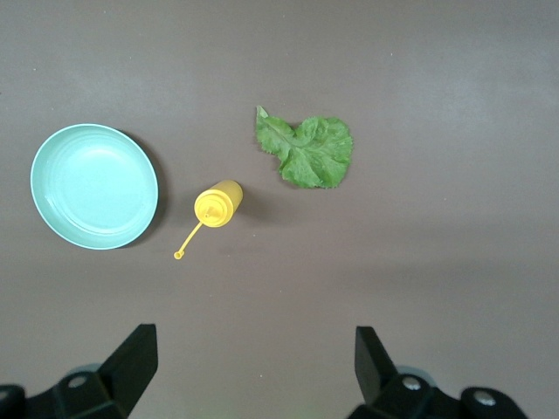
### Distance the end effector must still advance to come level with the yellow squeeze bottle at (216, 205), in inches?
around 9.6 in

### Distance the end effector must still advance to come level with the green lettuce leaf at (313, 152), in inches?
around 15.0 in

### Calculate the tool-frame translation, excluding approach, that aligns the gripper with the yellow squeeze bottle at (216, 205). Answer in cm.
left: 6.5 cm; up: 3.8 cm

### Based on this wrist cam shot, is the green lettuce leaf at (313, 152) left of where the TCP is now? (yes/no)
no

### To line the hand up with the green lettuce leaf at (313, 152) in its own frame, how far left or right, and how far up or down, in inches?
right: 2.5 in; up: 4.3 in

